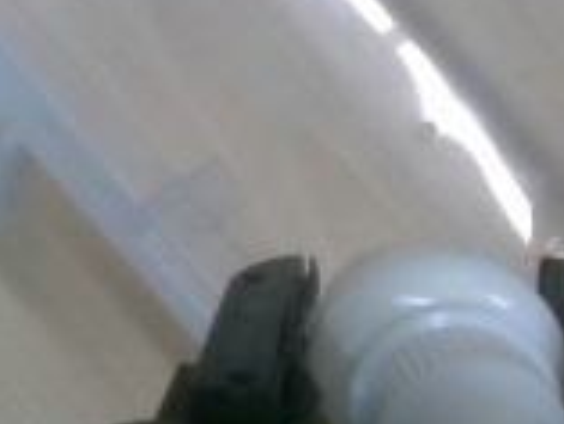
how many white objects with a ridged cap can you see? just one
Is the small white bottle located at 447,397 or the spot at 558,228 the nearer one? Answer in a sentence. Between the small white bottle located at 447,397 and the spot at 558,228, the one that comes first in depth is the small white bottle located at 447,397.
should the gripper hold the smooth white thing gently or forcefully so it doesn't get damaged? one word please gently
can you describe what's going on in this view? a dark gripper is around a glossy white rounded item at the bottom of the view. behind it there's a clear, shiny plastic-looking surface with a bright glare, over a pale wood-like surface. the picture is a bit blurry.
